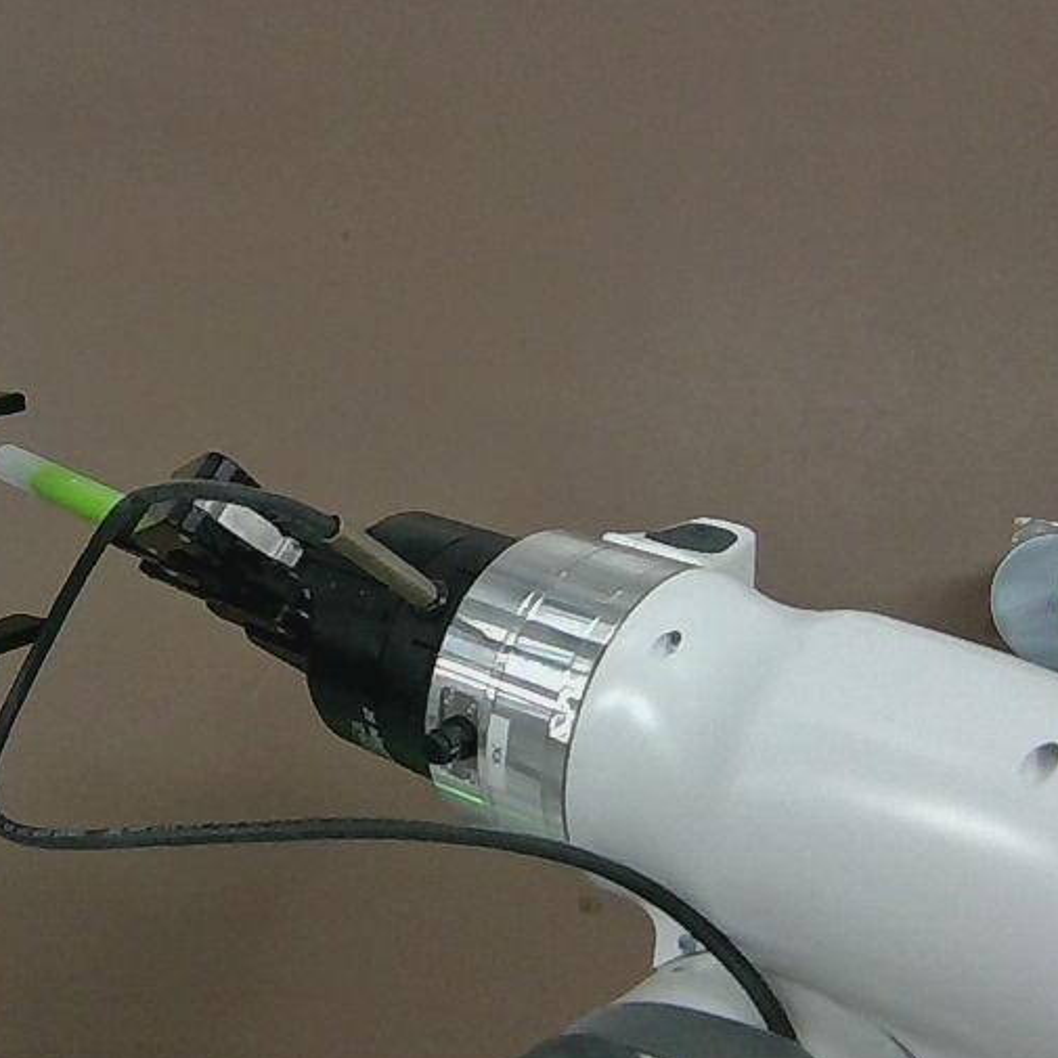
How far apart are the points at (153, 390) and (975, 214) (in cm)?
53.6
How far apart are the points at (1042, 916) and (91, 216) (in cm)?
74.1
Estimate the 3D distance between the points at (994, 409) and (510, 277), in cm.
31.2
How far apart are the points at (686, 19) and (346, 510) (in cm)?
39.0
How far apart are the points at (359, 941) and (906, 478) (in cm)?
43.9
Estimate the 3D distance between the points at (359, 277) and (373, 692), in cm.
53.0
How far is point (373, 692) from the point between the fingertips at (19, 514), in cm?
22.9
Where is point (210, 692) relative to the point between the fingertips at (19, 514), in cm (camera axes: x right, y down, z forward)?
5.2, 11.0, 27.8
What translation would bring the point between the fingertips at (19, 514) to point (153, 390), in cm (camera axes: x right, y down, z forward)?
1.4, -7.4, 30.7
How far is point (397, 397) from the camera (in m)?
0.892
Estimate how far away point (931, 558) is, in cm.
88.5
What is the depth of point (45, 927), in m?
0.845
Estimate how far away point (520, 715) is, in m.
0.364
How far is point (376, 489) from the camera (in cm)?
88.8
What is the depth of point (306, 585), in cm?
43.1
